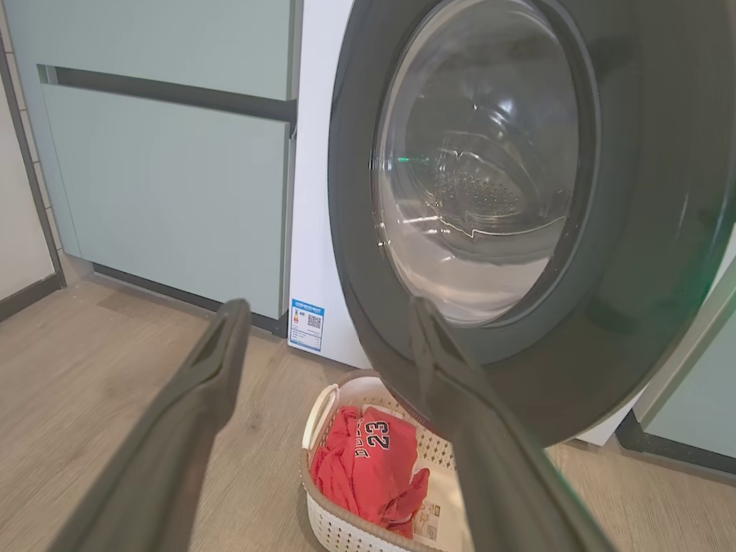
Measured from the camera, the farther of the point at (363, 427) and the point at (35, 87) is the point at (35, 87).
Relative to the camera, the point at (229, 235) sits at a depth of 72.8 cm.
The distance between the lens and the point at (699, 531) is 63.9 cm.
From where the picture was taken, the point at (272, 234) is about 69.7 cm away.
The image puts the point at (28, 364) at a depth of 72.0 cm.
